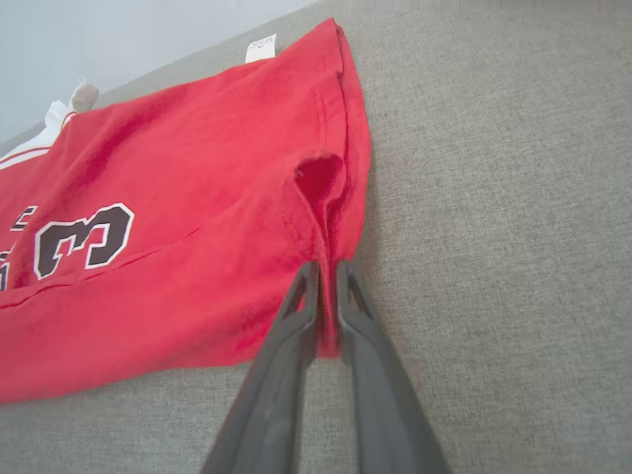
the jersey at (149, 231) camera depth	20cm.
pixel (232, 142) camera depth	22cm.
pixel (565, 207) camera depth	12cm.
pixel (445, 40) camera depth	22cm.
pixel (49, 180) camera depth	28cm.
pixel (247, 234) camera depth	15cm.
